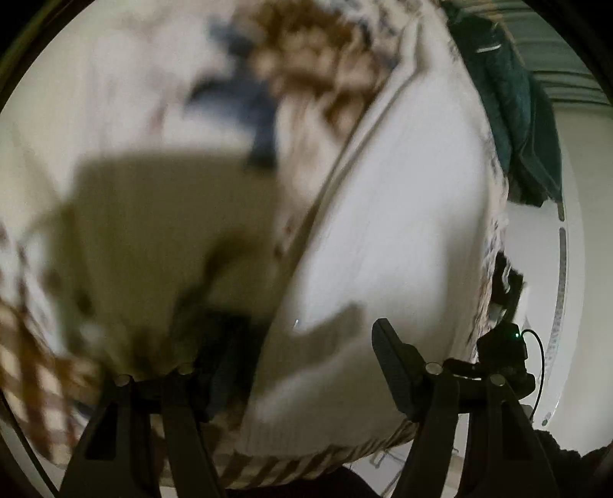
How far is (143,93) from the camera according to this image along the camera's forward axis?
4.9 centimetres
